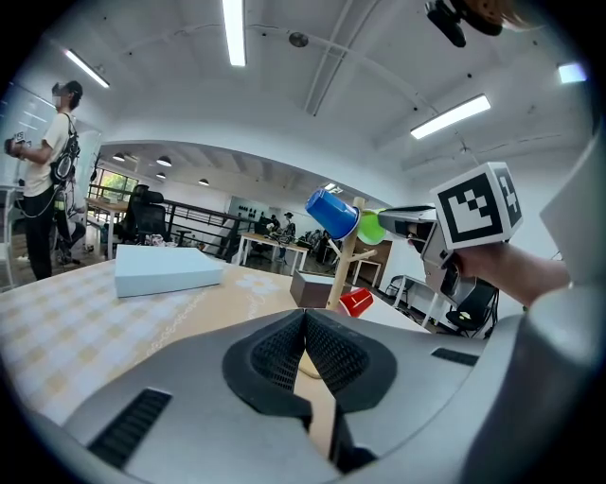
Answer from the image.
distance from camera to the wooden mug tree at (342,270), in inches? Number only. 10.8
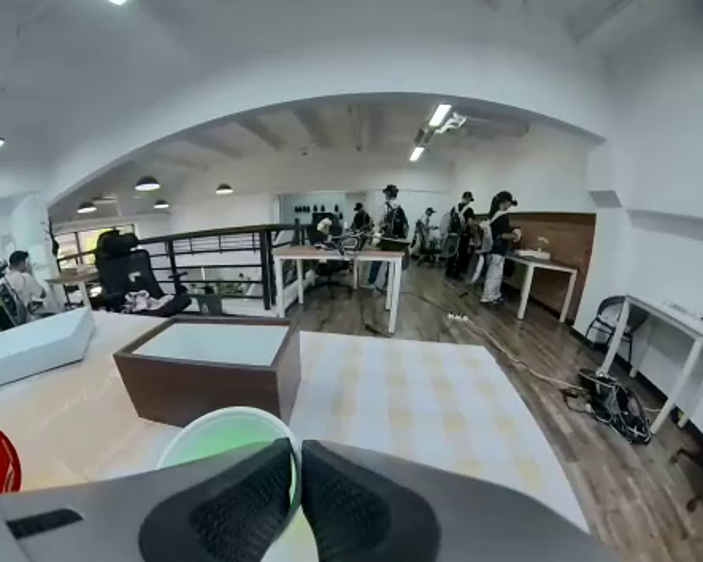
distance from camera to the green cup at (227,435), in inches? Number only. 4.0
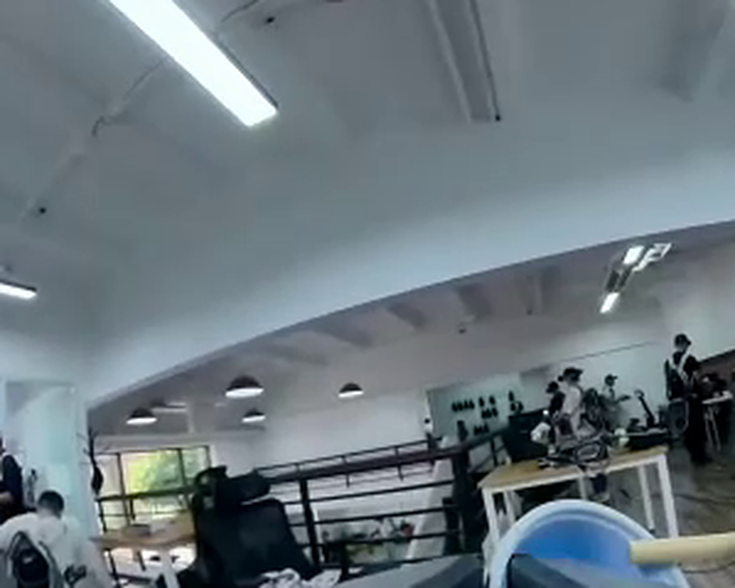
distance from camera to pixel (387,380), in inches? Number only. 195.3
